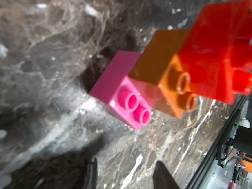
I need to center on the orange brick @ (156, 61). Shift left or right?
Right.
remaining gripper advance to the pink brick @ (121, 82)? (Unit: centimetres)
0.6 cm.
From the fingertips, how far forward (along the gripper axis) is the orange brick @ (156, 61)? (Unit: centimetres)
0.8 cm.
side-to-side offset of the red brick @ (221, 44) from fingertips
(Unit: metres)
Right 0.041 m.
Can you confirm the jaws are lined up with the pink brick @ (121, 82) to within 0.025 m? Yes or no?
No.
